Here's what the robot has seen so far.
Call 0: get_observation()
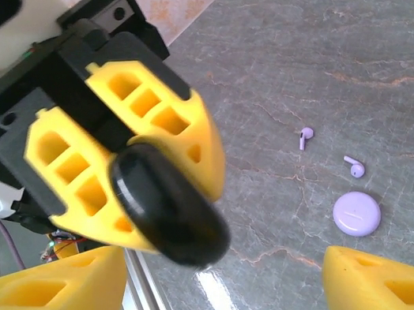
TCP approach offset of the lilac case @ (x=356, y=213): 20 cm
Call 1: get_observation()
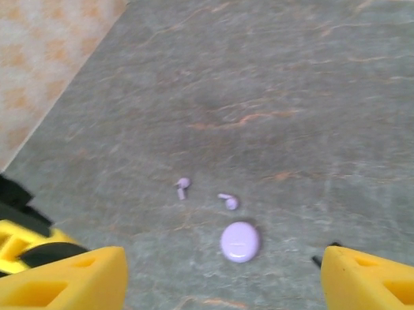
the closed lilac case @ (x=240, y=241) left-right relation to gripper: Right
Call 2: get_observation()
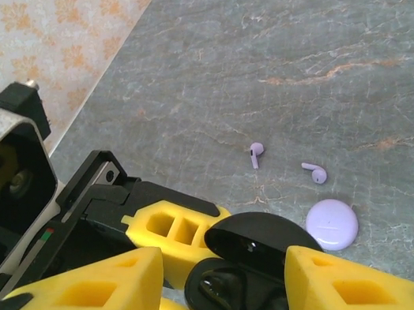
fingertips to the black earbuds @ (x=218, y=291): 2 cm
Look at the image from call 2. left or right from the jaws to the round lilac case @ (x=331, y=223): Right
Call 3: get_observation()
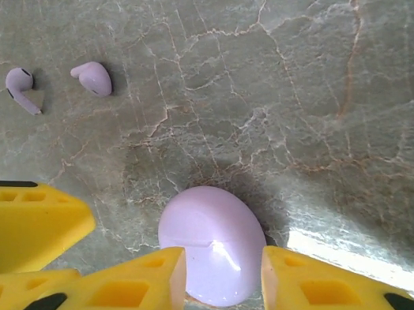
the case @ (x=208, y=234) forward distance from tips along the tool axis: 2 cm
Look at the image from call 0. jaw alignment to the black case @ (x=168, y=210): 2 cm to the left, 2 cm up
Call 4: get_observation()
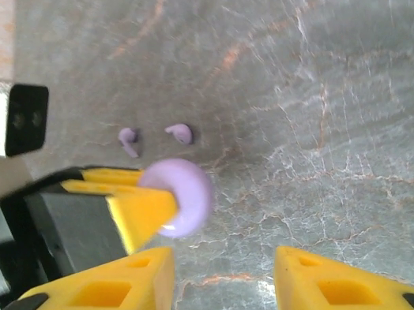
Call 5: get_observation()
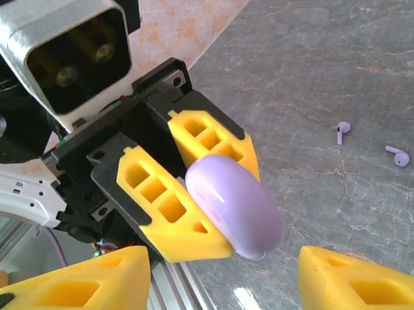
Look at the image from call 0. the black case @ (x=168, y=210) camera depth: 8 cm
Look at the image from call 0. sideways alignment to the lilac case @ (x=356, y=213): 15 cm to the right
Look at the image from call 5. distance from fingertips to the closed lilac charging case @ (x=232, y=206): 3 cm
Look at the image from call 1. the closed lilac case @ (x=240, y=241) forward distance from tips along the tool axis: 22 cm
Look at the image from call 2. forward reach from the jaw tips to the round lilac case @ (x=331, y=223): 17 cm
